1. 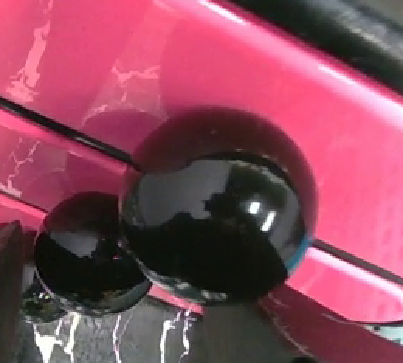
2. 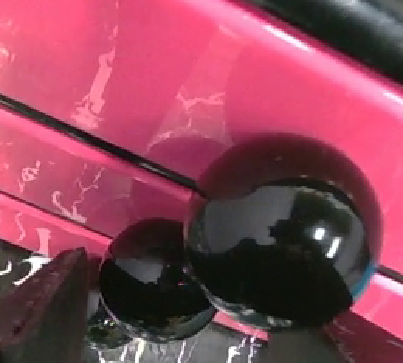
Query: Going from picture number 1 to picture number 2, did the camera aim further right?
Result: No.
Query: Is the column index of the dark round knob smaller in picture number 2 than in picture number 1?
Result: No.
